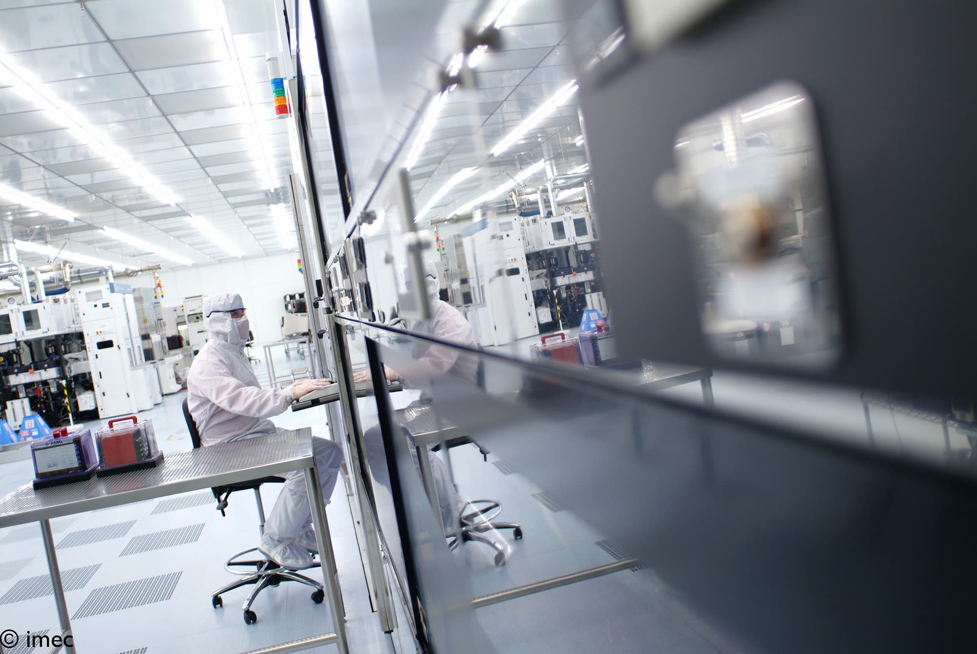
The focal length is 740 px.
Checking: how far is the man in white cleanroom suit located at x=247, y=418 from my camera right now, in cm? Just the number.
403.2

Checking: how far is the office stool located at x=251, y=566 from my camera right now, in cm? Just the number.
397.8

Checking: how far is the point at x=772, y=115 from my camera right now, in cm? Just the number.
107.5

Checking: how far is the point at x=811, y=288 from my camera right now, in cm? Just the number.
107.3

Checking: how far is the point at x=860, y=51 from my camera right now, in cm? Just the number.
105.1

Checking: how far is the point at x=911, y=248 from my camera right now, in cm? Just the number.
104.5

